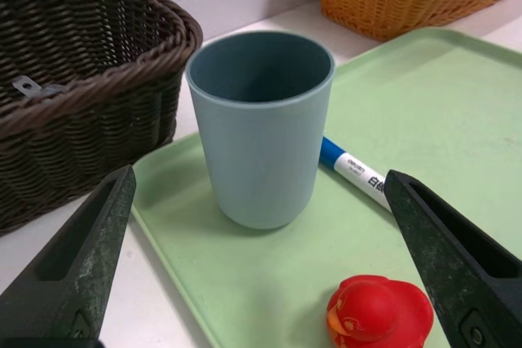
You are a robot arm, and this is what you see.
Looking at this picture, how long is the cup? 4.6 inches.
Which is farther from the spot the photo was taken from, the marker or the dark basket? The marker.
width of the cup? 2.6 inches.
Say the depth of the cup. 6.0 inches.
